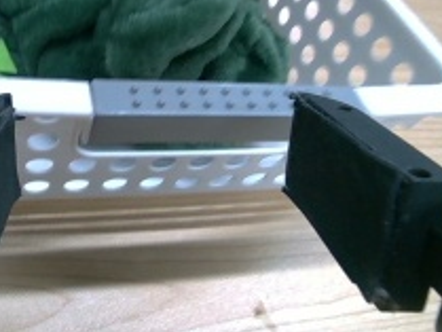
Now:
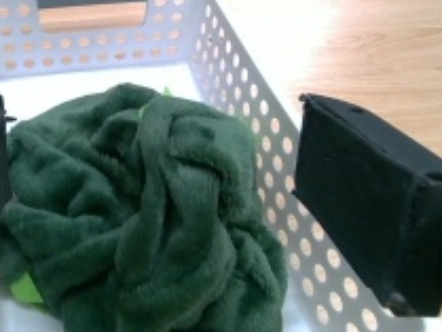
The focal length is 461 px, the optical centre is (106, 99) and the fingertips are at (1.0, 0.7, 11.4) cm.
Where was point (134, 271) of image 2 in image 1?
out of view
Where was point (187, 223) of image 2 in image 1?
out of view
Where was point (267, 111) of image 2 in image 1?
out of view
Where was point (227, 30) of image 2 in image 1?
out of view
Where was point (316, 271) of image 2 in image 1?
[313, 79]
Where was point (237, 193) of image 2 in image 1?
out of view
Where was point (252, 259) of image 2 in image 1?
[257, 32]
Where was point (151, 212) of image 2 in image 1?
out of view
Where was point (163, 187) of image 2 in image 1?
out of view
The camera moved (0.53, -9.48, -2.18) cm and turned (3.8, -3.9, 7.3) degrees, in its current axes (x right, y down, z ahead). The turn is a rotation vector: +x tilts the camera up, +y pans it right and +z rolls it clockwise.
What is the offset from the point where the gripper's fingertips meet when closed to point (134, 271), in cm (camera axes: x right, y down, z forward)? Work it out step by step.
Match in image 1: out of view, so can't triangulate
Depth by eye ≈ 18.3 cm
Right of the camera = (x - centre x) · depth / focal length = (134 - 106) · 18.3 / 461 = 1.1 cm
Down from the camera = (y - centre y) · depth / focal length = (271 - 99) · 18.3 / 461 = 6.8 cm
Offset = (right, down, depth) - fingertips = (1.1, 6.8, 18.3) - (1.0, 0.7, 11.4) = (0.1, 6.1, 6.9) cm
Is that point where the fingertips would close? no
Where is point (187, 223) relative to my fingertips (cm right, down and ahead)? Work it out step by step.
Match in image 1: out of view, so can't triangulate
Depth by eye ≈ 17.9 cm
Right of the camera = (x - centre x) · depth / focal length = (187 - 106) · 17.9 / 461 = 3.1 cm
Down from the camera = (y - centre y) · depth / focal length = (223 - 99) · 17.9 / 461 = 4.8 cm
Offset = (right, down, depth) - fingertips = (3.1, 4.8, 17.9) - (1.0, 0.7, 11.4) = (2.1, 4.1, 6.5) cm
Is that point where the fingertips would close? no
